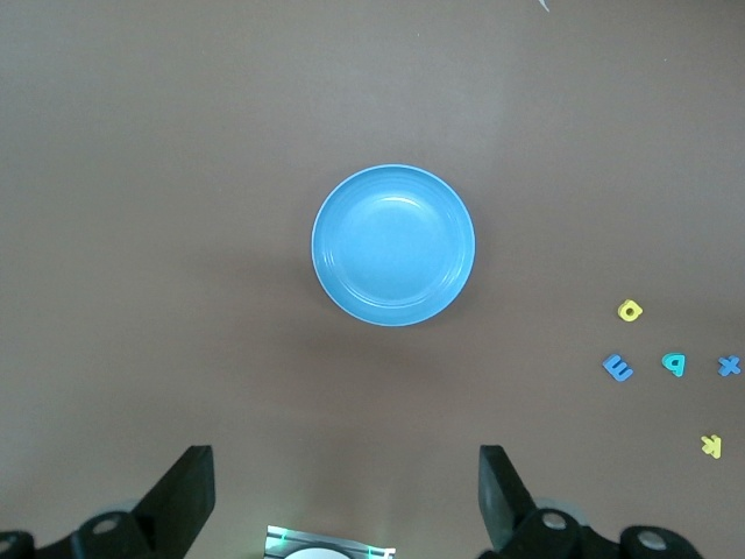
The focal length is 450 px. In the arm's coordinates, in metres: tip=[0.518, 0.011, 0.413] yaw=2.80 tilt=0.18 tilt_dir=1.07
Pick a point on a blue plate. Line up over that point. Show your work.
Blue plate: pixel (394, 241)
Spot straight below the gripper: (377, 246)
Gap right in the image ≈ 0.020 m
Gap up in the image ≈ 0.005 m
Image right, in the arm's axes = (cos(yaw), sin(yaw)) = (cos(2.80), sin(2.80)) = (-0.942, 0.335)
Image up, in the arm's axes = (-sin(yaw), cos(yaw)) = (-0.335, -0.942)
Move = gap right × image right + gap up × image up = 0.020 × (-0.942, 0.335) + 0.005 × (-0.335, -0.942) = (-0.021, 0.002) m
Target = tip + move = (0.518, 0.011) + (-0.021, 0.002) = (0.497, 0.013) m
Length of the move = √((-0.021)² + 0.002²) = 0.021 m
Lined up before the move (within 0.02 m)? 0.021 ≥ 0.02, so no
